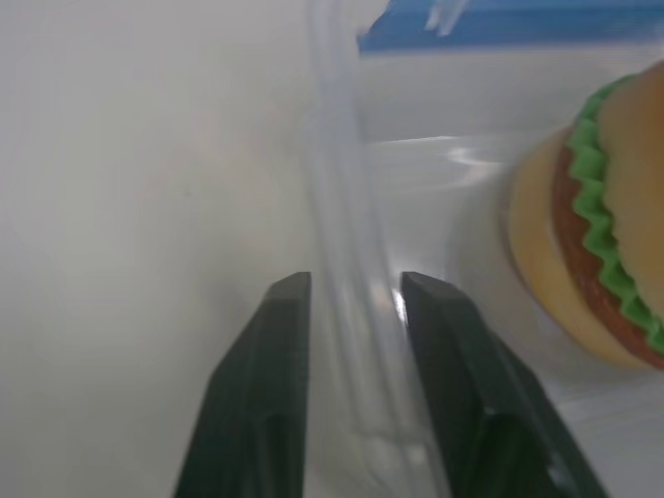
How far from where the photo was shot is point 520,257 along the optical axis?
5.29 inches

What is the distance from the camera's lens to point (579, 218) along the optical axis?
12.3 cm

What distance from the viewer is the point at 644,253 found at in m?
0.10

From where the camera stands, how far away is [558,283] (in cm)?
12.3

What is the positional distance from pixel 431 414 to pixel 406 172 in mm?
94

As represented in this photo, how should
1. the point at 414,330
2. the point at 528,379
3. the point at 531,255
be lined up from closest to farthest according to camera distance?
the point at 528,379, the point at 414,330, the point at 531,255

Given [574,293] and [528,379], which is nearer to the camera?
[528,379]

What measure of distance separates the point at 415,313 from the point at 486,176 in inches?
3.34

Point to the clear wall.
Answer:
[343,186]

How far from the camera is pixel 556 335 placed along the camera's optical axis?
0.14m

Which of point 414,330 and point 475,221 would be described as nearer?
point 414,330

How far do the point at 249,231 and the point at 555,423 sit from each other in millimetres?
112

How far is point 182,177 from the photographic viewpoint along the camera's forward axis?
0.505 feet

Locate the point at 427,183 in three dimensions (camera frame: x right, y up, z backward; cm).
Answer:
(3.5, 2.5, -15.0)

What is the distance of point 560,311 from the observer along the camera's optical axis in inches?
4.98

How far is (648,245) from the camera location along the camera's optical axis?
0.11 m

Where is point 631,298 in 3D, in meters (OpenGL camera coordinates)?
(0.080, -0.013, -0.108)

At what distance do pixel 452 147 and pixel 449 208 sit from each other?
0.079 ft
